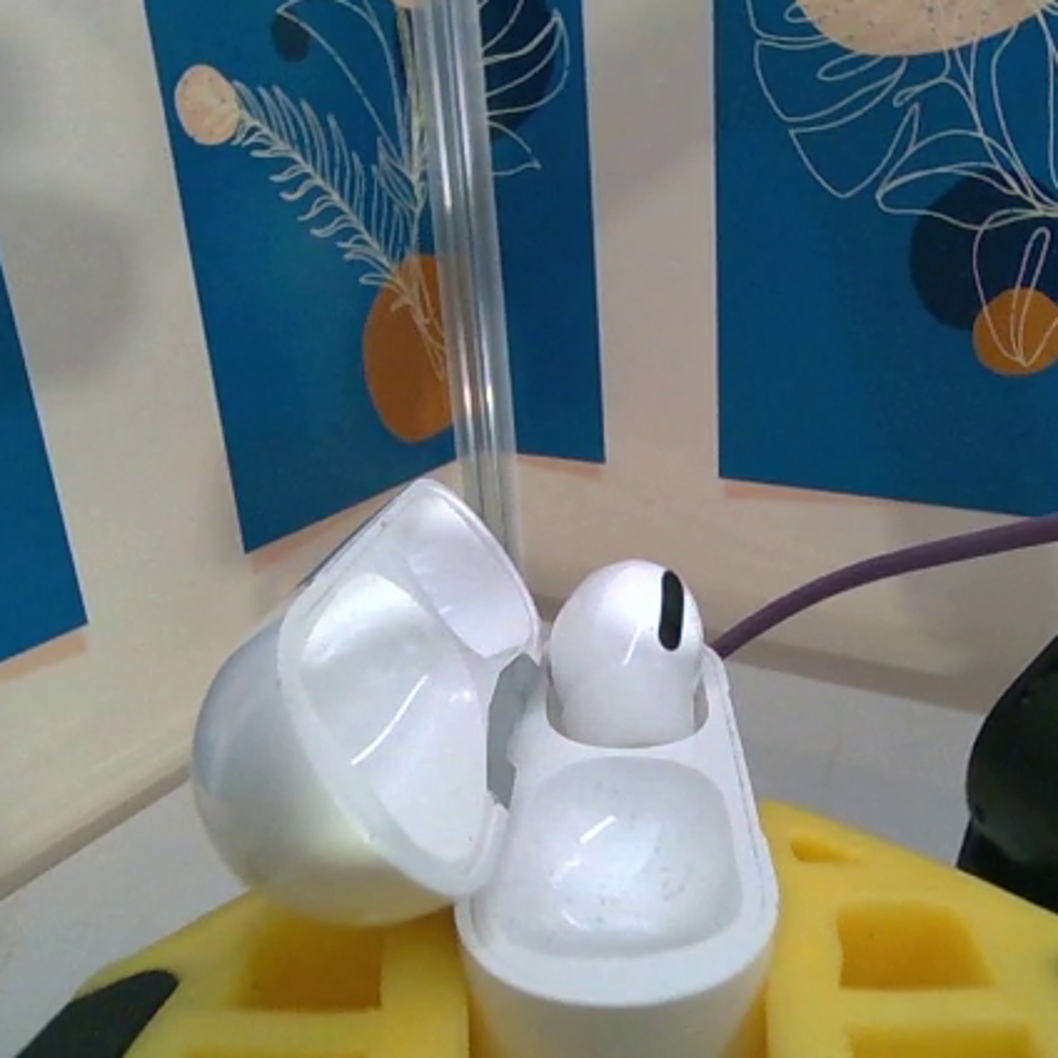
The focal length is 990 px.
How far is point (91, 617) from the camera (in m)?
0.618
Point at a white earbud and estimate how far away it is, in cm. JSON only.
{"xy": [630, 632], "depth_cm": 8.9}
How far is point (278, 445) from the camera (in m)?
0.734
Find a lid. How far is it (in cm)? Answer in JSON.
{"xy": [350, 809], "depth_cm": 5.3}
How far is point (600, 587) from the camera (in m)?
0.094
